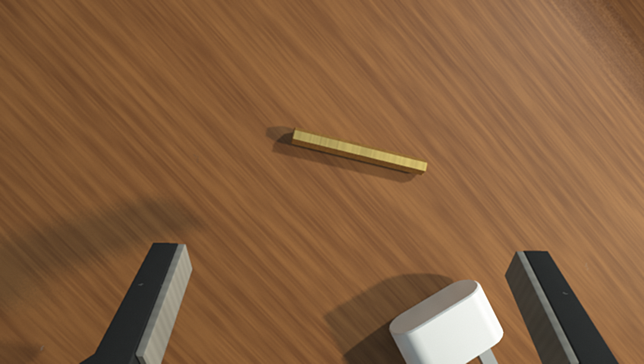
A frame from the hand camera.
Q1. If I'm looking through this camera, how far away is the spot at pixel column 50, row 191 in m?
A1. 0.169 metres

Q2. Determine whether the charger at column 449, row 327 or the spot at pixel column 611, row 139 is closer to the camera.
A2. The charger at column 449, row 327

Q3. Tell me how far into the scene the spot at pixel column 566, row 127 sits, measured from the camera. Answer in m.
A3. 0.207 metres

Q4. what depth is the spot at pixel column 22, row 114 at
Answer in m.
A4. 0.168 metres

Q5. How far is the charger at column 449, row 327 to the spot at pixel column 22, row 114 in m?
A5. 0.201 metres

